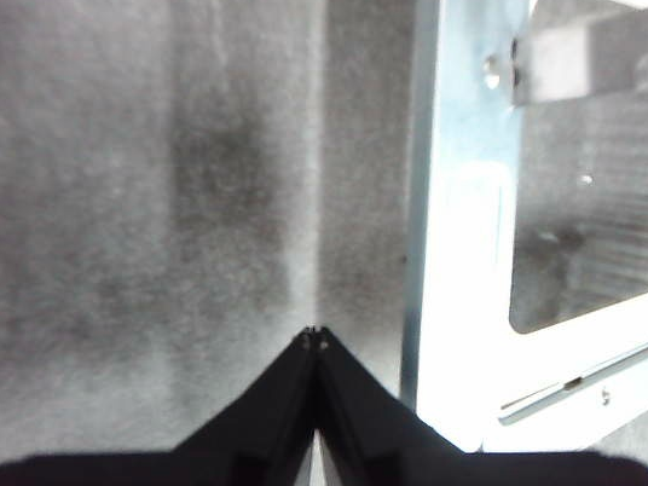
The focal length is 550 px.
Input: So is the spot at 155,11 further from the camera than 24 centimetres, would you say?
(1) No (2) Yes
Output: (1)
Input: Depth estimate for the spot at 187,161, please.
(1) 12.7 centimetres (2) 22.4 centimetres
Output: (1)
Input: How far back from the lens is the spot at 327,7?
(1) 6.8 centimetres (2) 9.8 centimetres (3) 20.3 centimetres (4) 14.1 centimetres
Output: (4)
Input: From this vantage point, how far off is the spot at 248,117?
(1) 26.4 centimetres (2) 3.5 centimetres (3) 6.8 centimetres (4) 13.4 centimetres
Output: (4)
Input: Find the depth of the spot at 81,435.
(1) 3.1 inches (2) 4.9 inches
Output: (2)
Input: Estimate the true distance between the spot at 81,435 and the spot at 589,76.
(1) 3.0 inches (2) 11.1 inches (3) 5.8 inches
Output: (3)
